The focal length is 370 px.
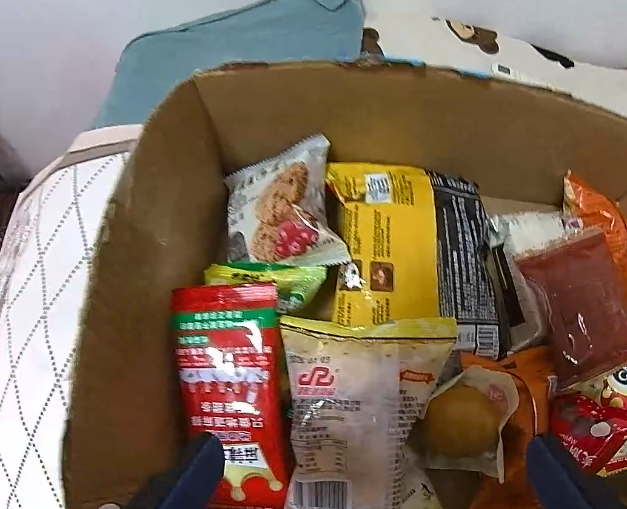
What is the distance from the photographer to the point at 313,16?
0.79 m

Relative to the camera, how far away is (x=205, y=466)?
0.09 metres

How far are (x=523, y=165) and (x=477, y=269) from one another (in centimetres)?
9.5

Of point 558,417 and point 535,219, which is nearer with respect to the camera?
point 558,417

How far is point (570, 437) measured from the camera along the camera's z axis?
5.45 inches

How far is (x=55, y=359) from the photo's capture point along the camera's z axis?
239mm

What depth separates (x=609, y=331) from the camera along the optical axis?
0.16 m

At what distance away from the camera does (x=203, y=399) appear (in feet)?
0.58

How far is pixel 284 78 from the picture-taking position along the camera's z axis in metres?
0.20

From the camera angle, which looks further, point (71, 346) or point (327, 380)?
point (71, 346)

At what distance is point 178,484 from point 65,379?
0.739 ft

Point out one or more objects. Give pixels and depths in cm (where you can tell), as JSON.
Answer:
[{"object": "patterned white cloth", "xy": [24, 290]}, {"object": "pale barcode packet", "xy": [364, 418], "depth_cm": 15.0}]

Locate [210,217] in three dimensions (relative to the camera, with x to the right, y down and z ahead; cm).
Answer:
(-6.9, -2.7, 24.5)

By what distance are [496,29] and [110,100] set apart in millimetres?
1053

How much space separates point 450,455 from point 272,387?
101mm

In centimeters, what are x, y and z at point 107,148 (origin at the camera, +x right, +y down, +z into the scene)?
(-20.9, -11.4, 32.5)

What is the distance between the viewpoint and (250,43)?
826mm

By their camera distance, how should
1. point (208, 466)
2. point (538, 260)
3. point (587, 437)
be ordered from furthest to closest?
point (538, 260) > point (587, 437) > point (208, 466)
